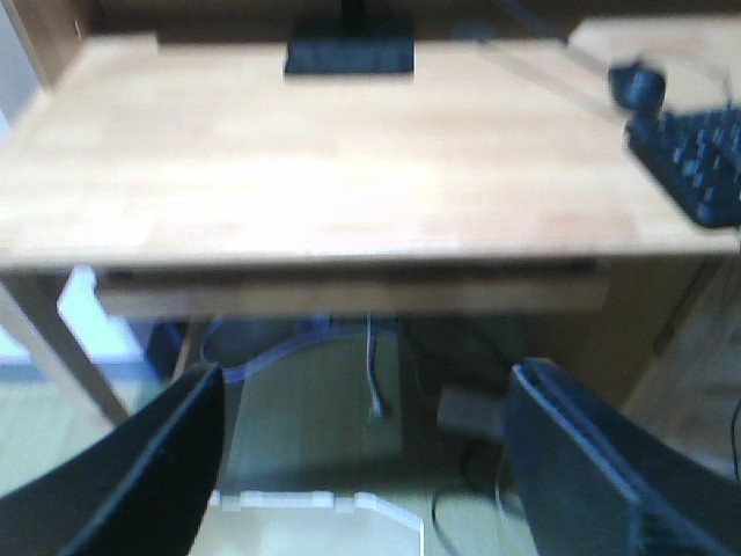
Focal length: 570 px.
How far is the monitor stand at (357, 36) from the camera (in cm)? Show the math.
True span ~ 17.3 cm
Opposite edges: (290, 38), (412, 36)
Span in the image = sqrt((412 - 290)**2 + (38 - 36)**2) = 122 px
Distance = focal length * true span / span in the image = 570 * 17.3 / 122 = 80.8 cm
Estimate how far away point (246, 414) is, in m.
1.242
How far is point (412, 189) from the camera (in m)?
0.597
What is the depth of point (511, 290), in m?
0.597
